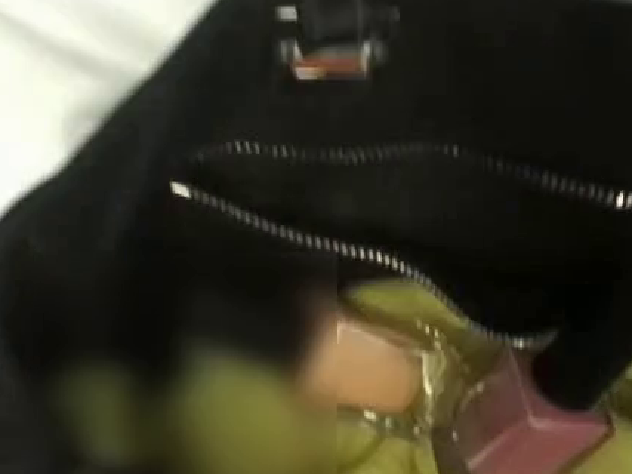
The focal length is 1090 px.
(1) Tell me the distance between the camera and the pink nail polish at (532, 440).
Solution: 28 centimetres
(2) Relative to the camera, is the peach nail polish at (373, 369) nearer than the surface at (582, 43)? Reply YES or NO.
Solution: NO
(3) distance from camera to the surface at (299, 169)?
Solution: 26 centimetres
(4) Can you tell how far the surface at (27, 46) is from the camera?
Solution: 32 centimetres
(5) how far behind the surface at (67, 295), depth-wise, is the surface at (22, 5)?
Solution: 10 centimetres
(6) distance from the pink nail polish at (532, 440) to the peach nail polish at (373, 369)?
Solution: 4 centimetres
